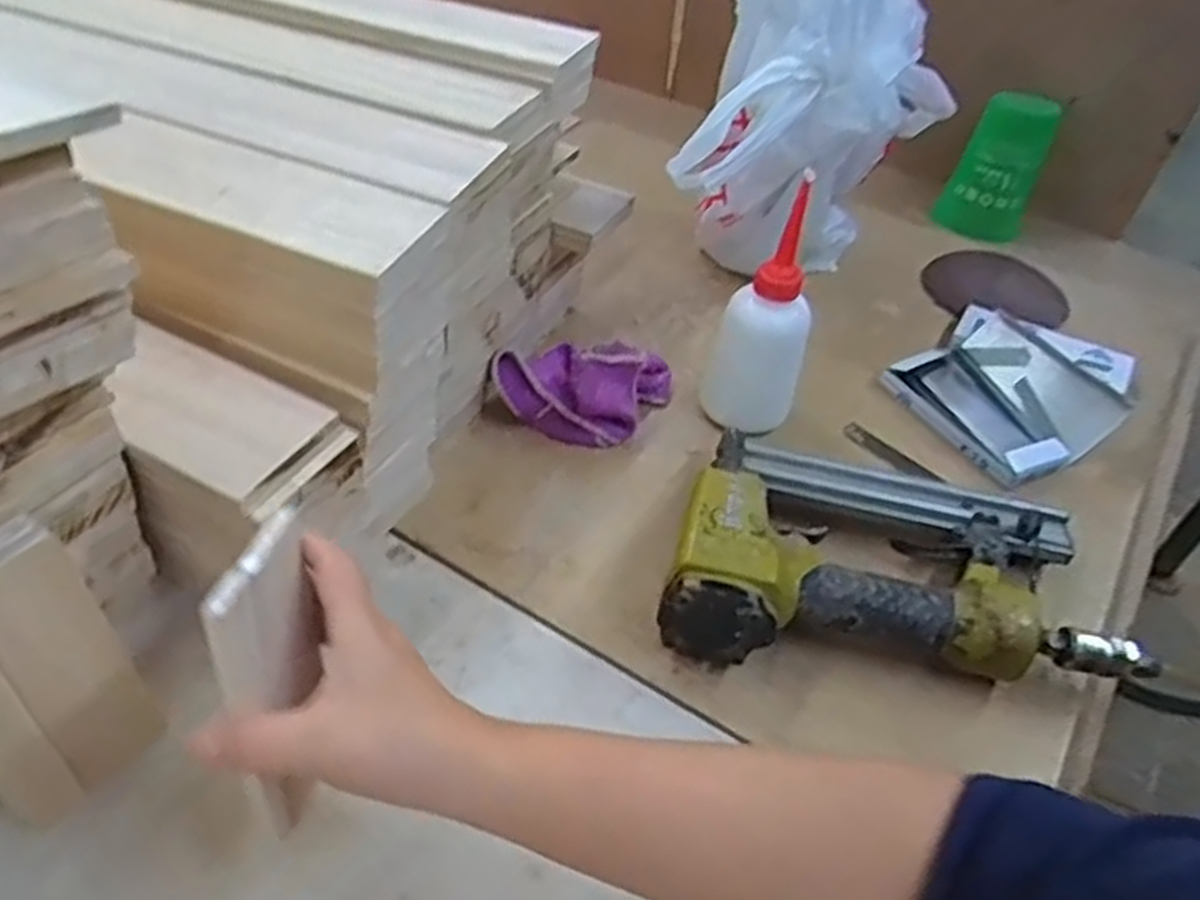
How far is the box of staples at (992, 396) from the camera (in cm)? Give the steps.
Endpoints: (953, 324), (1097, 447)
Physical size ≈ 14.1 cm
Apparent size = sqrt((1097 - 953)^2 + (447 - 324)^2) = 189 px
Focal length ≈ 910 px
Depth = focal length * physical size / apparent size = 910 * 14.1 / 189 = 67.9 cm
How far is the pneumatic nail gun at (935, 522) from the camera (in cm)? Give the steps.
Endpoints: (677, 551), (1160, 668)
Physical size ≈ 29.7 cm
Apparent size = sqrt((1160 - 677)^2 + (668 - 551)^2) = 497 px
Depth = focal length * physical size / apparent size = 910 * 29.7 / 497 = 54.4 cm
